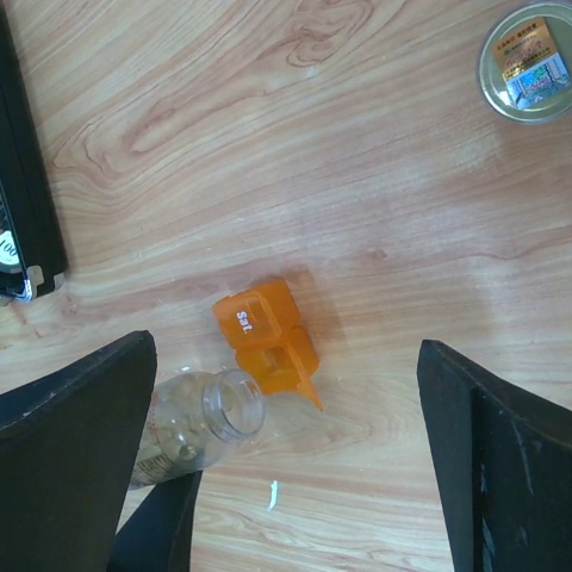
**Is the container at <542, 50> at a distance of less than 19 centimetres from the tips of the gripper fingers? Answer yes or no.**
Yes.

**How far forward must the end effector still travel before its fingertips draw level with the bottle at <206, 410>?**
~30 millimetres.

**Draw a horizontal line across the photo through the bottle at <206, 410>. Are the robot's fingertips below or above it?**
Above.

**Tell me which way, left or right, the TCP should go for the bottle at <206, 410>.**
Left.

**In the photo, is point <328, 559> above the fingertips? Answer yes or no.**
No.

